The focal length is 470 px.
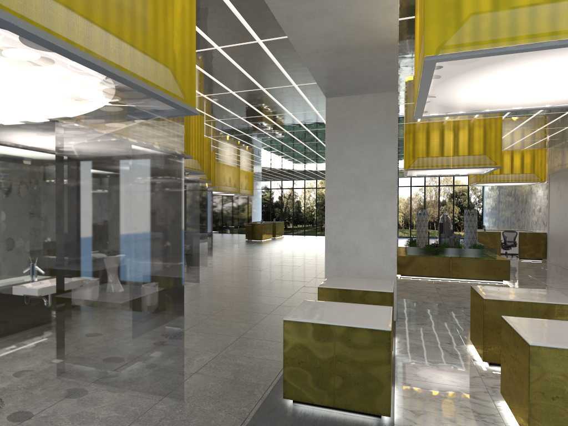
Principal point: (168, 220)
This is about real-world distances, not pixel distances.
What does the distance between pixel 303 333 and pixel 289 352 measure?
0.32m

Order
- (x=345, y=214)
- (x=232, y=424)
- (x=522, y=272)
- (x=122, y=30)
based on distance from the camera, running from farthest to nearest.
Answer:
(x=522, y=272) > (x=345, y=214) > (x=232, y=424) > (x=122, y=30)

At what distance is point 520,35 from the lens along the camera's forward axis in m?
4.57

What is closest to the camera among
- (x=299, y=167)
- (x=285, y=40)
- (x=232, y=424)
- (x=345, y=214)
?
(x=232, y=424)

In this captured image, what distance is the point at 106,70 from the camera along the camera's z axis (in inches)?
172

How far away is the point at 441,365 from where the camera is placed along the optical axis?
7.90 metres

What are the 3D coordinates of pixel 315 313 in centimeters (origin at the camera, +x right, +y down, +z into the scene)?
(202, 129, 652)

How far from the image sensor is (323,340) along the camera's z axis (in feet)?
19.6

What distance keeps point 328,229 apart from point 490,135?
9603mm

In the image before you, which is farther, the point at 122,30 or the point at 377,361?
the point at 377,361

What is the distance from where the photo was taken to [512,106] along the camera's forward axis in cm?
710

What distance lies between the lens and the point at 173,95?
18.8ft

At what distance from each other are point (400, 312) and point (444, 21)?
9011mm

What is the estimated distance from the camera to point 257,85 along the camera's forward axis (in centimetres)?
1260

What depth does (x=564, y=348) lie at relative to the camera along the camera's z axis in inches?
194

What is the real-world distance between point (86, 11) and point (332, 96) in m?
8.83

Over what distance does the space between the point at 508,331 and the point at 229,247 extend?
27.2 m

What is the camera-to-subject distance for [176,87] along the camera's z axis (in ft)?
19.0

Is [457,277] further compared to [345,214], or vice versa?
[457,277]

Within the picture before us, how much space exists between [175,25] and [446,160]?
1544cm

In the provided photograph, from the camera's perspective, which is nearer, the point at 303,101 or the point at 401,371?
the point at 401,371

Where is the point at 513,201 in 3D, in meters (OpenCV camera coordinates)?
(23.37, -1.30, 32.12)

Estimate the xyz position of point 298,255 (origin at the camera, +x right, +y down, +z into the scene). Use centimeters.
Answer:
(750, 205, 2752)
